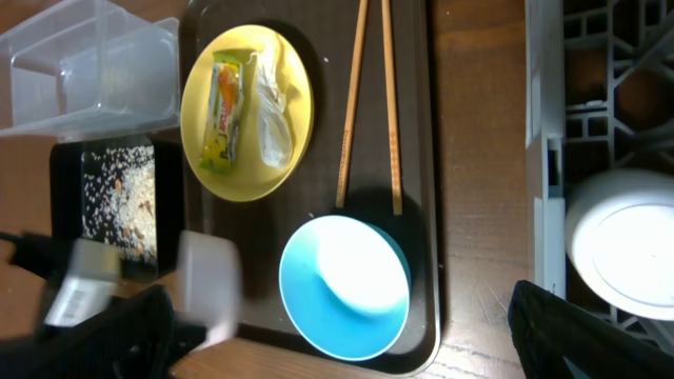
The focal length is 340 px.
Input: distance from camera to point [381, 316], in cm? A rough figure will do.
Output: 31 cm.
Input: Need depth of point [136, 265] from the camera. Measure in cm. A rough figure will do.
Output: 49 cm.
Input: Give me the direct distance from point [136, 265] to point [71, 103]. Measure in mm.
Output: 305 mm.
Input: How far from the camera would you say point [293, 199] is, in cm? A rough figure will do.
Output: 36 cm.
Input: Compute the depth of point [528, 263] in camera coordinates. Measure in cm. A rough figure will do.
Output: 26 cm.
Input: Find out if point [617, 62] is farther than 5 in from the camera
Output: Yes.
